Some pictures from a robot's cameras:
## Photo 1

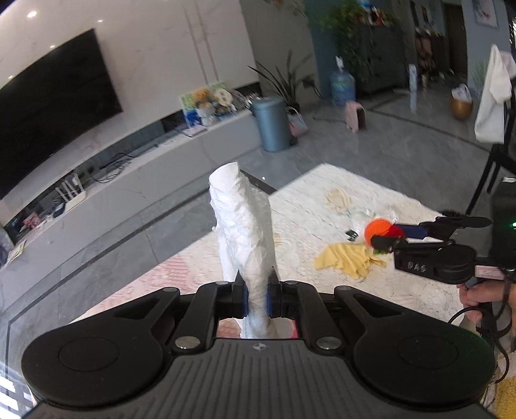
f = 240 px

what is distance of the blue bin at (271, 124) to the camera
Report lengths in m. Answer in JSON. {"value_m": 1.67}
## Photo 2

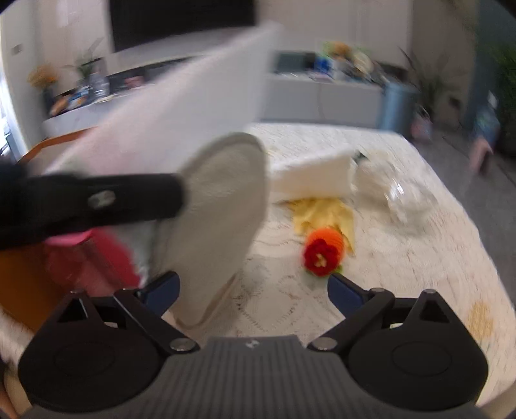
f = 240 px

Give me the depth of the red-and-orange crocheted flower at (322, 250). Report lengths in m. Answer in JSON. {"value_m": 0.21}
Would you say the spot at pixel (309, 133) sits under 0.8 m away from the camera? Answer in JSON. {"value": true}
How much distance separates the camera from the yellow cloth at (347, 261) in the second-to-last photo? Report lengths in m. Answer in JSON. {"value_m": 0.43}
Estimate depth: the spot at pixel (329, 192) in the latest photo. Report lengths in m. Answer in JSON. {"value_m": 0.30}
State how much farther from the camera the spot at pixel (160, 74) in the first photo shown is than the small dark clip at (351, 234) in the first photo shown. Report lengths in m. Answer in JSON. {"value_m": 0.96}
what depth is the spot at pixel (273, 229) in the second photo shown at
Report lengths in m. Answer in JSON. {"value_m": 0.29}
